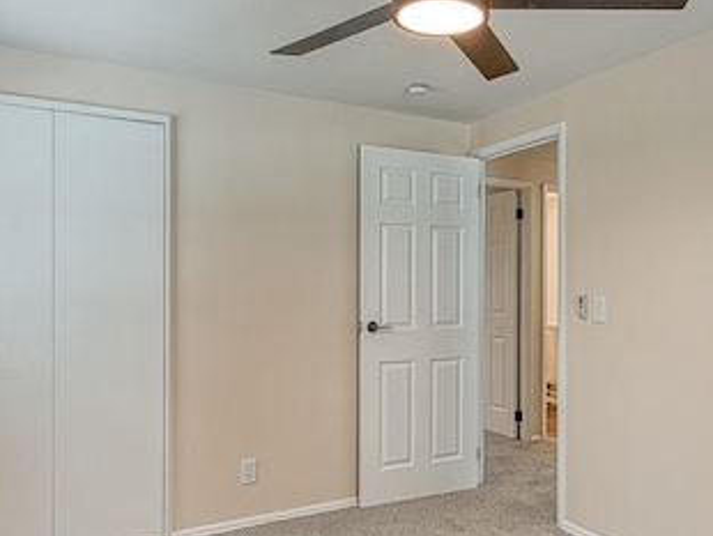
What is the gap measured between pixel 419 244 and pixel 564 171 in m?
0.97

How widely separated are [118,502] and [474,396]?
2016 millimetres

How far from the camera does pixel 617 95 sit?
3.17 metres

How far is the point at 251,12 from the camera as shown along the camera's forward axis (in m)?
2.73

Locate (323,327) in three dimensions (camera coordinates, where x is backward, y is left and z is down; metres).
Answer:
(-3.88, 0.17, 0.33)

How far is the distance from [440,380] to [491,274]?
1.85 metres

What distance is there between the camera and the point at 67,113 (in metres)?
3.32

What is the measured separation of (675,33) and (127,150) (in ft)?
8.13

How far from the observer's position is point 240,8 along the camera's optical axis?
106 inches

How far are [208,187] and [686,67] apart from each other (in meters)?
2.30

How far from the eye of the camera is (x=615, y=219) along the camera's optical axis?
318 cm

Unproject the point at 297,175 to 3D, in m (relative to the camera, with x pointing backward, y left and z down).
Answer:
(-3.83, 0.30, -0.49)

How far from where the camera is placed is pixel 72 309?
10.8 ft

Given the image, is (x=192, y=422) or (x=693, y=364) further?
(x=192, y=422)

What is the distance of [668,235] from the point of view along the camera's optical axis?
9.47ft

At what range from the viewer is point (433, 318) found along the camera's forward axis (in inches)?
161

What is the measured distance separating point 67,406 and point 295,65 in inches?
72.9

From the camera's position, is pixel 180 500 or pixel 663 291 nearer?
pixel 663 291

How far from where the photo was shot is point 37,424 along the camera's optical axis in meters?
3.23

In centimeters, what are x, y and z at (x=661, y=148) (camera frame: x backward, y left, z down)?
(-294, -134, -52)
